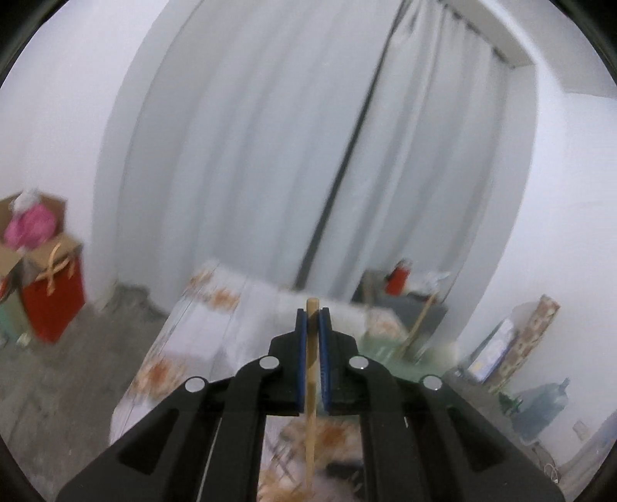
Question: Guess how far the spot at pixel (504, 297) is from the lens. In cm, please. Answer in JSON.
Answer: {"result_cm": 115.2}

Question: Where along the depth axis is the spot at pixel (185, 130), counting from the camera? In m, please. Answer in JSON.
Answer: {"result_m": 0.769}

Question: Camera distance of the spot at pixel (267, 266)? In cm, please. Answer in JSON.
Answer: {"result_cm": 103.0}

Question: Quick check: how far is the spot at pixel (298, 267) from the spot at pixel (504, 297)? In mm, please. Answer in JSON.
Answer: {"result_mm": 1356}

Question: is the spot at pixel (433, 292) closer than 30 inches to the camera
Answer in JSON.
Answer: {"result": false}

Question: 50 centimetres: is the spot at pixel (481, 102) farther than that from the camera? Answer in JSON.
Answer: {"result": true}

